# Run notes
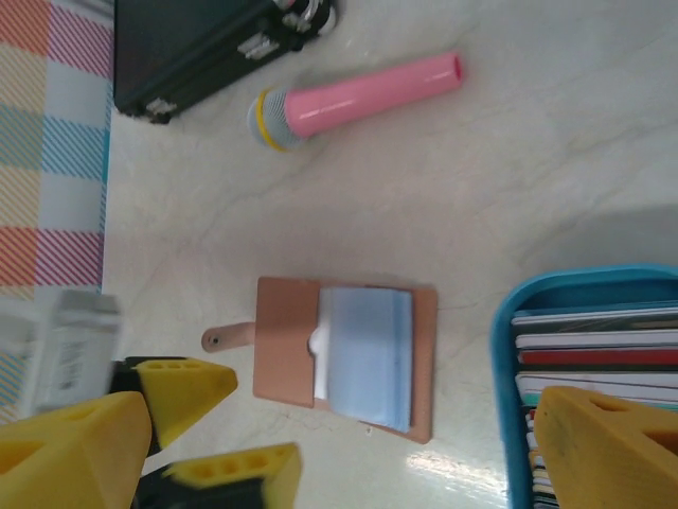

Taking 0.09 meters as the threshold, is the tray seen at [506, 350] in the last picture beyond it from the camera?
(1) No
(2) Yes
(2) Yes
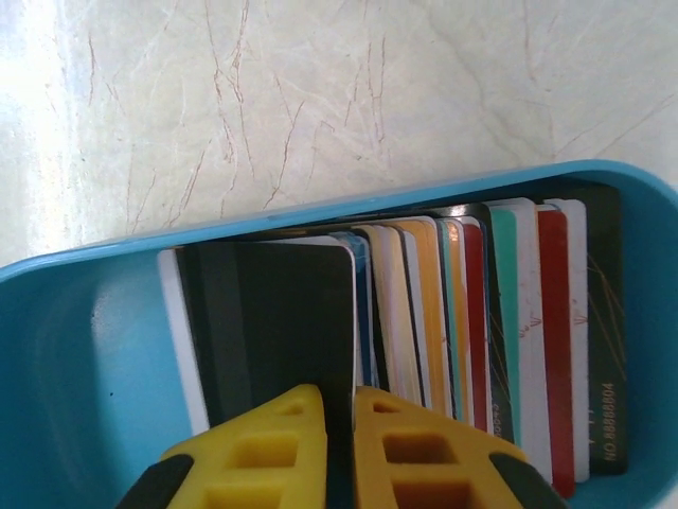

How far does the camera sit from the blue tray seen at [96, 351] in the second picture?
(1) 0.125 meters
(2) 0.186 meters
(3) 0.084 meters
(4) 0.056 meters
(1) 0.125 meters
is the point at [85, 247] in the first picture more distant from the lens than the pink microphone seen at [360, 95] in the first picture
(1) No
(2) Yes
(2) Yes
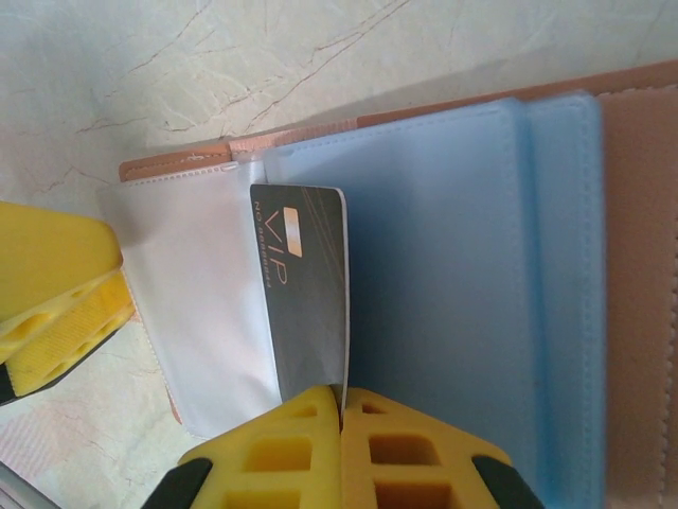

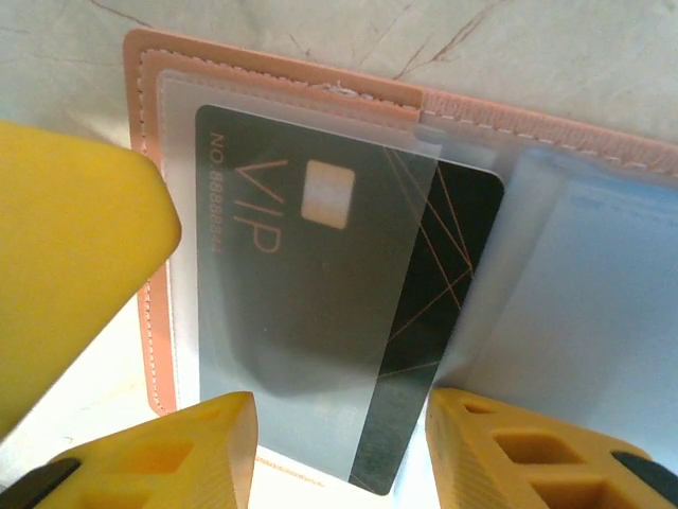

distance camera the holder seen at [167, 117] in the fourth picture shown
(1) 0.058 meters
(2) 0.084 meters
(2) 0.084 meters
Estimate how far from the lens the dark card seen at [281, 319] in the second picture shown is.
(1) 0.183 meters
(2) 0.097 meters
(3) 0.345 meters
(2) 0.097 meters
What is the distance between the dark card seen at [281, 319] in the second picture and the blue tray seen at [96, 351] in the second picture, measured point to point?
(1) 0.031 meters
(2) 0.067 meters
(2) 0.067 meters
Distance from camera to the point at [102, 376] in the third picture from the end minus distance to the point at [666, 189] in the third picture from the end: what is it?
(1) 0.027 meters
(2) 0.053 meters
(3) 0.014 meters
(1) 0.027 meters
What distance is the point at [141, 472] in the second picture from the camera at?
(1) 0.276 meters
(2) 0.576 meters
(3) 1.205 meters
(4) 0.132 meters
(4) 0.132 meters
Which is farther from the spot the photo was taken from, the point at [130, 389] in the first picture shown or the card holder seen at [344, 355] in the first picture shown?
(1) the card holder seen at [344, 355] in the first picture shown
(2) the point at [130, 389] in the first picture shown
(1) the card holder seen at [344, 355] in the first picture shown
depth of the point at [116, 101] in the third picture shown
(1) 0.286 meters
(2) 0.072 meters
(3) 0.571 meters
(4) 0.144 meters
(4) 0.144 meters
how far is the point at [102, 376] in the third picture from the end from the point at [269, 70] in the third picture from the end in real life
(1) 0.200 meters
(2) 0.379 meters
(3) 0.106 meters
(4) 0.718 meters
(3) 0.106 meters
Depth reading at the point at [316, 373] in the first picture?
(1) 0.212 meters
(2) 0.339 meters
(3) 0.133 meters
(2) 0.339 meters
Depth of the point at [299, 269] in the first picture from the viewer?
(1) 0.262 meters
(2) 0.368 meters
(2) 0.368 meters
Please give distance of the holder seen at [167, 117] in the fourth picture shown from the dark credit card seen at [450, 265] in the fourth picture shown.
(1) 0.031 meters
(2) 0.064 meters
(2) 0.064 meters
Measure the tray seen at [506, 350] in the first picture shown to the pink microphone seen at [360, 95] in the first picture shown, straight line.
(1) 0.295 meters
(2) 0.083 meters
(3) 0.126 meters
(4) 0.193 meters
(4) 0.193 meters
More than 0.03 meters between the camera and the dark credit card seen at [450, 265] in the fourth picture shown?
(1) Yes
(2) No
(1) Yes
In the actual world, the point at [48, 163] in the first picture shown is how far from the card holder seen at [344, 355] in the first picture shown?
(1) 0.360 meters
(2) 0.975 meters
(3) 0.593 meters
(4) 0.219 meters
(3) 0.593 meters
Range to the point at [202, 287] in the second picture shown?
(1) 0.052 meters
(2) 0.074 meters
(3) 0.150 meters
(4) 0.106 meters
(4) 0.106 meters
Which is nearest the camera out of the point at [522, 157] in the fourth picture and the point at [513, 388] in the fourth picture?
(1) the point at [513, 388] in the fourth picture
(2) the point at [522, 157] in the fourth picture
(2) the point at [522, 157] in the fourth picture
